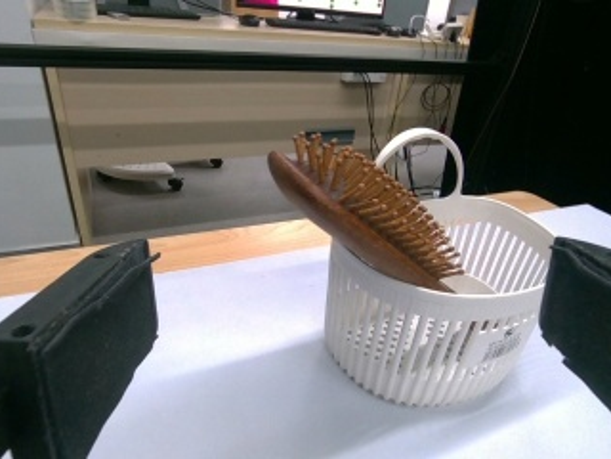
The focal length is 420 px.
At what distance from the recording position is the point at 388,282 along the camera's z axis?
0.755 ft

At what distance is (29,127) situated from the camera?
3.769 feet

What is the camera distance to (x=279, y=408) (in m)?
0.267

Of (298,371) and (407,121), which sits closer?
(298,371)

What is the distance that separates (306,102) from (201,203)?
67.7 cm

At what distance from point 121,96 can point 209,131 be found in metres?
0.290

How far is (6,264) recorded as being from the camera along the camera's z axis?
39.9 centimetres

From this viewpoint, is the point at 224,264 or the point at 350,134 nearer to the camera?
the point at 224,264

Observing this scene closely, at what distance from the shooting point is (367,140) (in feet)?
5.466

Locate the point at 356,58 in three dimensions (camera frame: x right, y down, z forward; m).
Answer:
(0.141, -0.475, 1.150)

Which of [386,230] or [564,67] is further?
[564,67]

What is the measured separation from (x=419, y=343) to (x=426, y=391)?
0.044 metres

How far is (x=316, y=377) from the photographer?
11.49 inches

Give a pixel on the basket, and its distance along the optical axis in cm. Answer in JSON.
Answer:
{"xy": [432, 335], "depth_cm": 23.8}

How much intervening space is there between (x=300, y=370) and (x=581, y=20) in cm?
151.1

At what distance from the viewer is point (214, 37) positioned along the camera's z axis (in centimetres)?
123.3

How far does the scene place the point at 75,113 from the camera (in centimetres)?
120.7

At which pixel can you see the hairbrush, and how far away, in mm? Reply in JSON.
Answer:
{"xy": [365, 215], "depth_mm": 199}

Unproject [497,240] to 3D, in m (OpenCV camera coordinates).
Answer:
(0.156, 0.009, 0.336)
